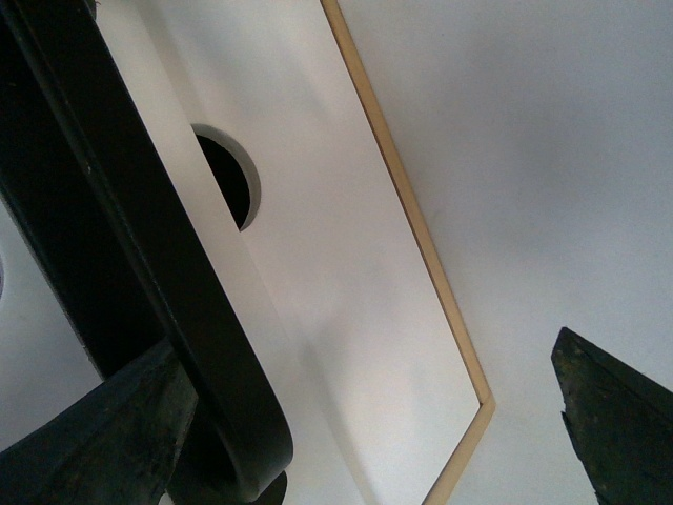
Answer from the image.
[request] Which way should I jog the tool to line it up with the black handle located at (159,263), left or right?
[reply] left
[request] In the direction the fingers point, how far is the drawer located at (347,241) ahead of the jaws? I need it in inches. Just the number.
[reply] 3
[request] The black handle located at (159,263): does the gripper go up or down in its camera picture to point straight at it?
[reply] up
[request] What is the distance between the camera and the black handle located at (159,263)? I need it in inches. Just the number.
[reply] 3
